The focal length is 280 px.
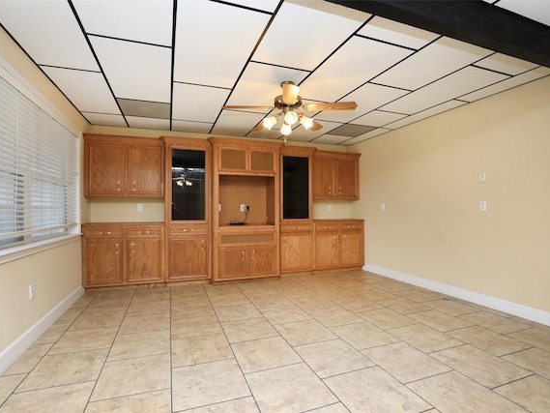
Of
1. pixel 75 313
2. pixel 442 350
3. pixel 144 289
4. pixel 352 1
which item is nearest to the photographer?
pixel 352 1

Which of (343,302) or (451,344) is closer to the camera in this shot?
(451,344)

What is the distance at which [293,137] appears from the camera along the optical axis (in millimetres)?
5283

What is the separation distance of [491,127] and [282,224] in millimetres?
3135

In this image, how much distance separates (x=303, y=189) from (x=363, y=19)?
130 inches

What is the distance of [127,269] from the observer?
413 centimetres

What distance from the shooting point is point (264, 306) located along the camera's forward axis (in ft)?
11.4

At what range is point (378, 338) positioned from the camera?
8.61 ft

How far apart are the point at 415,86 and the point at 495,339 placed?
102 inches

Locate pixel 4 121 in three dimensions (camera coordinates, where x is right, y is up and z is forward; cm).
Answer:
(-215, 68, 219)

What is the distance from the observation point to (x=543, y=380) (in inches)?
78.5

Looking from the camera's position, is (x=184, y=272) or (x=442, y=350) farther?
(x=184, y=272)

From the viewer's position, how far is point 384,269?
5.07 metres

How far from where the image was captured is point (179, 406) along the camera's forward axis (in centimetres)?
169

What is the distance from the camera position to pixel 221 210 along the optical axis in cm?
502

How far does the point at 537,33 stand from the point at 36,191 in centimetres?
450

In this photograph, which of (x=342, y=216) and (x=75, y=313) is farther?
(x=342, y=216)

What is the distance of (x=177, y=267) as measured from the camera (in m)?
4.34

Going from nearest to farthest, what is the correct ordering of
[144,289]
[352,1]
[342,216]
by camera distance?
[352,1] → [144,289] → [342,216]

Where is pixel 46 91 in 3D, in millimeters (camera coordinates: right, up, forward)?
(-2331, 1175, 2826)

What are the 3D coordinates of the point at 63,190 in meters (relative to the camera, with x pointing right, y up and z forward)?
(-2.65, 0.21, 3.47)

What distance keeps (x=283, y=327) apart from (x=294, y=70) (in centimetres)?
253

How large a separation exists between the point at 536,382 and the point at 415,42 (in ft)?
8.59
